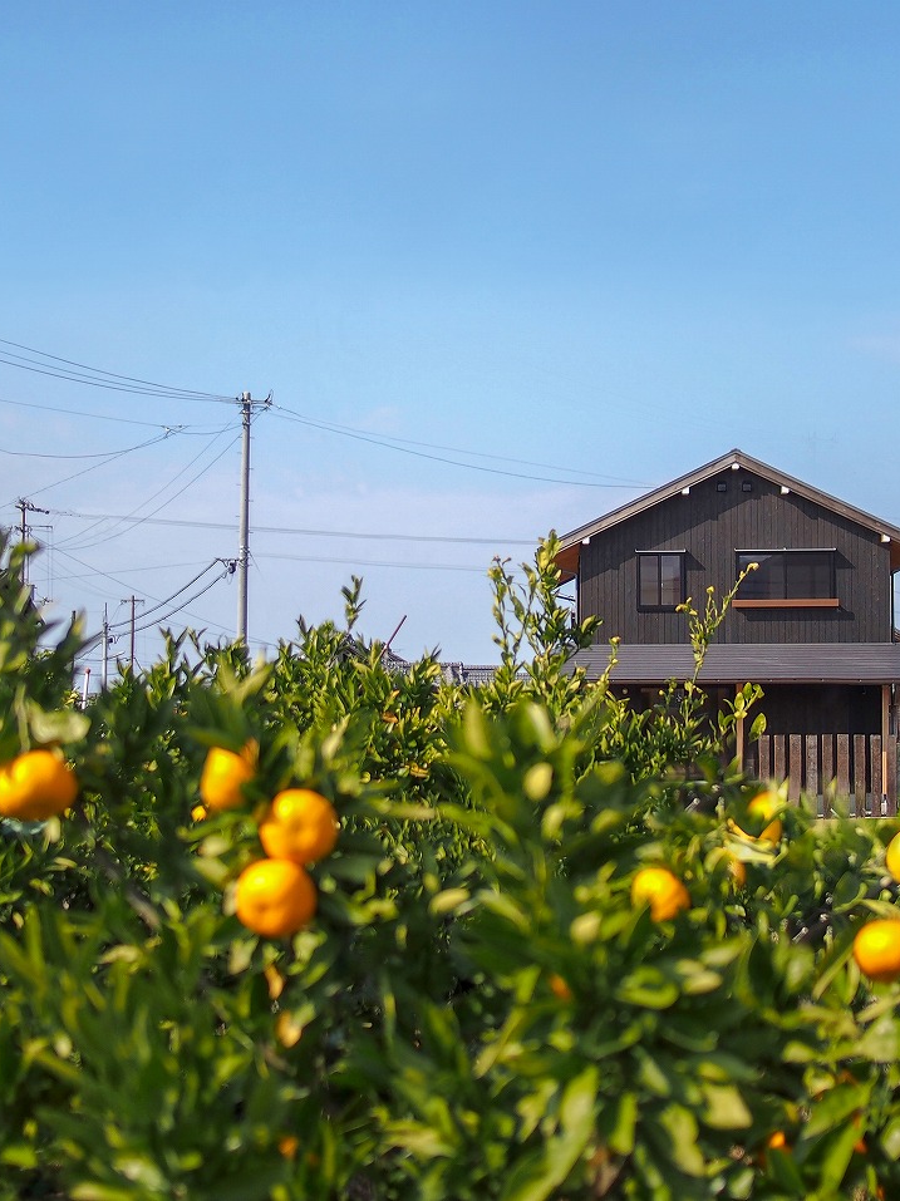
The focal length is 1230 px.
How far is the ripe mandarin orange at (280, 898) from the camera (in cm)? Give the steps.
Opposite edges: (234, 896), (316, 896)
Actual size: about 9.4 cm
Apparent size = 316 - 234 = 82 px
Distance = focal length * actual size / apparent size = 1230 * 9.4 / 82 = 141.0 cm
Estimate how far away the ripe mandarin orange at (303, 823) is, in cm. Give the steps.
Opposite edges: (258, 827), (338, 827)
Actual size: about 9.3 cm
Apparent size = 338 - 258 = 80 px
Distance = focal length * actual size / apparent size = 1230 * 9.3 / 80 = 143.0 cm
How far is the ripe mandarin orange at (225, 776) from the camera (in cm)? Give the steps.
Opposite edges: (219, 747), (219, 811)
Actual size: about 7.8 cm
Apparent size = 811 - 747 = 64 px
Distance = focal length * actual size / apparent size = 1230 * 7.8 / 64 = 149.9 cm
